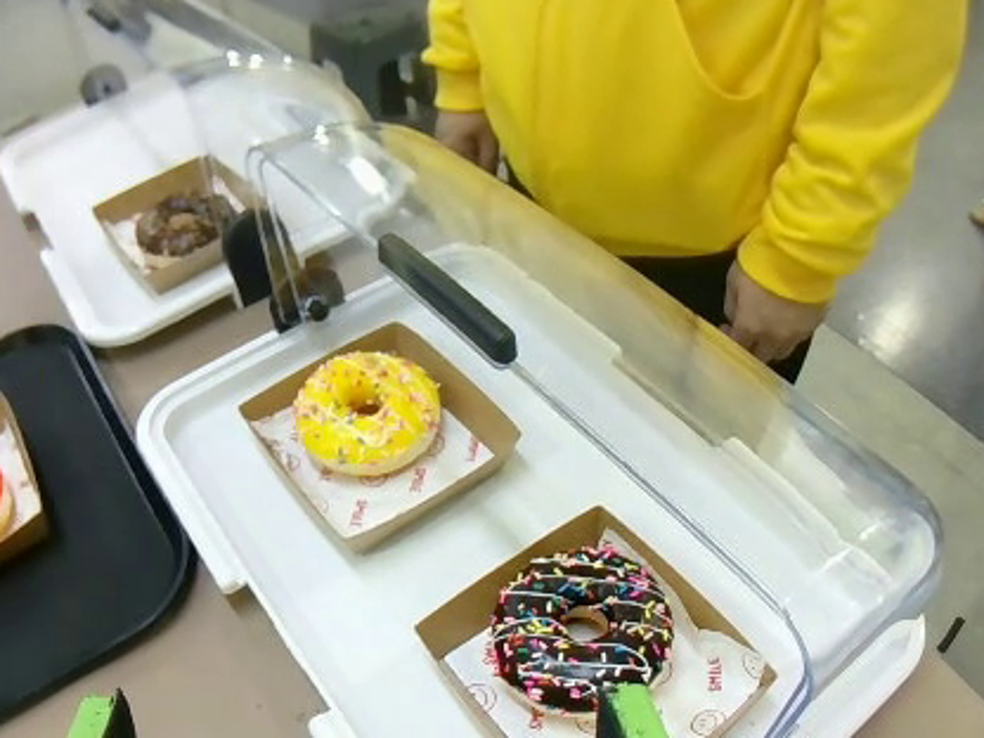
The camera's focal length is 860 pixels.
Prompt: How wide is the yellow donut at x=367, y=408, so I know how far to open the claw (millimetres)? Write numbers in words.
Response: ninety-six millimetres

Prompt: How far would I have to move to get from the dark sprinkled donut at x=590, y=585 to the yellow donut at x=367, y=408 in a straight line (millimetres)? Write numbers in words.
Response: two hundred millimetres

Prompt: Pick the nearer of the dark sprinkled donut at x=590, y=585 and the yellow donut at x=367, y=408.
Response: the dark sprinkled donut

